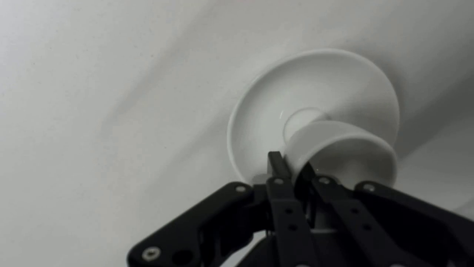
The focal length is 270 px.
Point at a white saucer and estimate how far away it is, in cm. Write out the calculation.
Location: (324, 84)
Edges: (227, 131), (392, 86)
Size in the image = sqrt((392 - 227)^2 + (131 - 86)^2) = 171 px
Physical size: about 11.3 cm
Distance from the camera = focal length * physical size / size in the image = 270 * 11.3 / 171 = 17.8 cm
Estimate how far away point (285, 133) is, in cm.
20.1
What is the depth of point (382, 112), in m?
0.19
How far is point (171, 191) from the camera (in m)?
0.23
